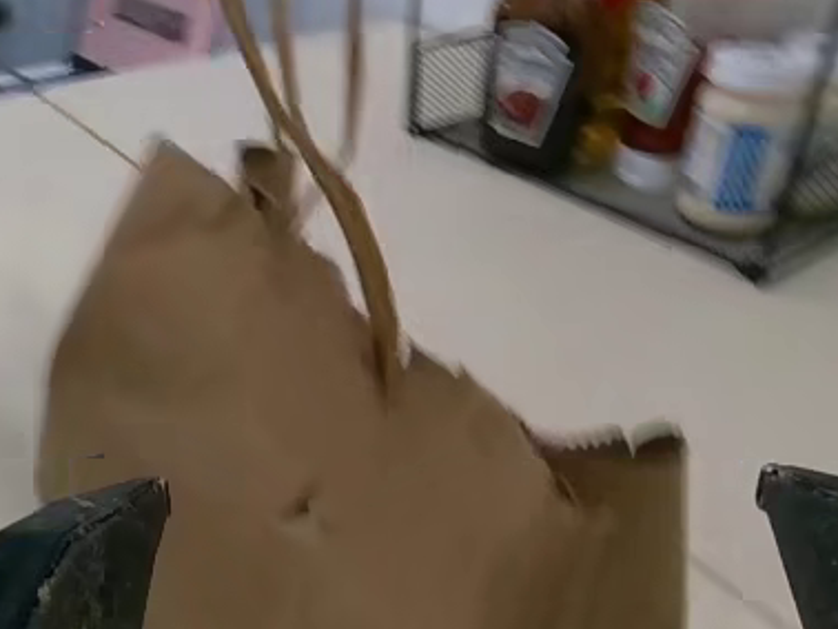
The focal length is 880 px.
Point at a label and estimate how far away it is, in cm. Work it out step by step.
Pixel: (533, 63)
Edges: (524, 142), (538, 26)
Apparent size = √((538 - 524)² + (142 - 26)²) = 117 px
Physical size ≈ 7.0 cm
Distance from the camera = focal length · physical size / apparent size = 880 · 7.0 / 117 = 52.6 cm
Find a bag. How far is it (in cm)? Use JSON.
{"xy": [346, 594], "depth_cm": 18.6}
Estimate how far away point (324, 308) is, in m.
0.204
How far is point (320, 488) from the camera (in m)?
0.194
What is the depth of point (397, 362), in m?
0.184
